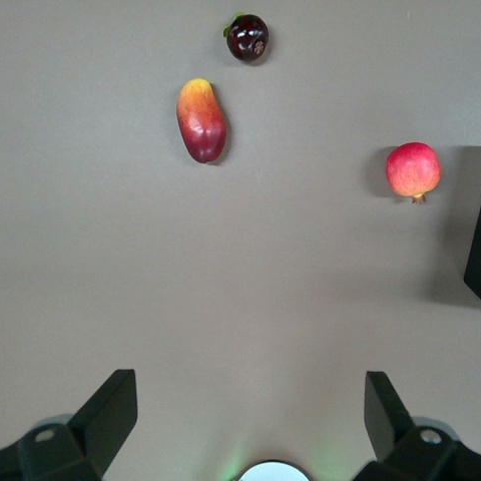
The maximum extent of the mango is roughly 0.115 m.
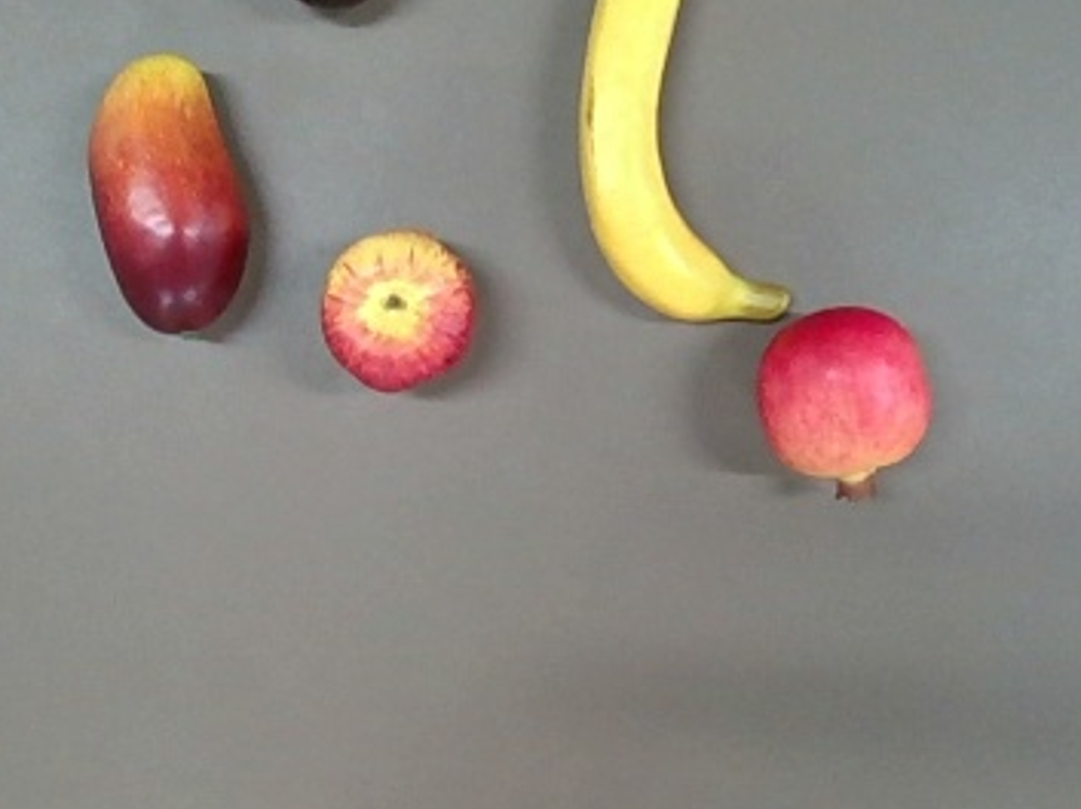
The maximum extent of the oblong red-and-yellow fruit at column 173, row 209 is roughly 0.116 m.
